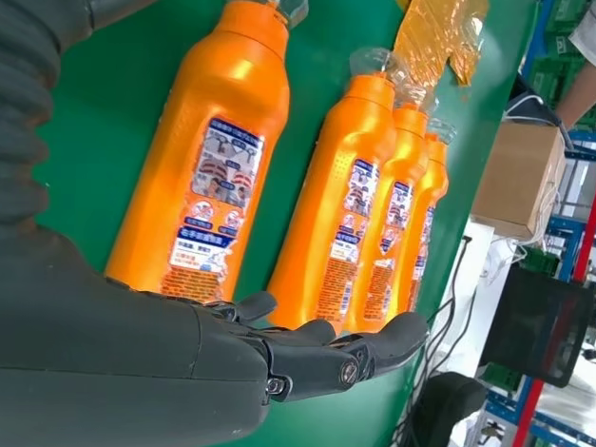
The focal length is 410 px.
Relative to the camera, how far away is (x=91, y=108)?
0.819 feet

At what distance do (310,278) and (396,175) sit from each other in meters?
0.169

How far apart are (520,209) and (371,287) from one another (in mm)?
509

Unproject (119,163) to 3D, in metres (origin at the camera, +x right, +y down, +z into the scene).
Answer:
(-0.113, -0.038, 0.269)

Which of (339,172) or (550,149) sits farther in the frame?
(550,149)

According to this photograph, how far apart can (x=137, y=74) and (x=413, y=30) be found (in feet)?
1.195

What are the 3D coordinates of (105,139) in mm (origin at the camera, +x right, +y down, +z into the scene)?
(-117, -51, 259)

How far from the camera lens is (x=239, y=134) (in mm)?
266

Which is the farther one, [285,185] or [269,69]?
[285,185]

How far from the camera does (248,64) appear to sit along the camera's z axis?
0.252m

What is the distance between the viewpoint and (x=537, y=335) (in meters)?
1.860

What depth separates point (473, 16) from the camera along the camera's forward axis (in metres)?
0.621

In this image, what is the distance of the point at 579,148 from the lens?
2.323 m

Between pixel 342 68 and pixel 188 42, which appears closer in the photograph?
pixel 188 42

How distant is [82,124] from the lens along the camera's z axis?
24.8 cm

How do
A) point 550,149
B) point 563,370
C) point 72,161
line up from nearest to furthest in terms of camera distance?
point 72,161 → point 550,149 → point 563,370

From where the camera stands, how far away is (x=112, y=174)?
26.6 centimetres

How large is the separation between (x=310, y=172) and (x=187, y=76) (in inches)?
6.47

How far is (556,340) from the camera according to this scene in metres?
1.827

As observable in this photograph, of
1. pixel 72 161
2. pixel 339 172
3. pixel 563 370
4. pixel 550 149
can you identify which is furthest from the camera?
pixel 563 370

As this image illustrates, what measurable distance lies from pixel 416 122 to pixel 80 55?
1.140 ft

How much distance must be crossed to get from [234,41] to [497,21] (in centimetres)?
64.2

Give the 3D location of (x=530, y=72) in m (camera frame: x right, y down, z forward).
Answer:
(1.419, -0.918, 2.395)
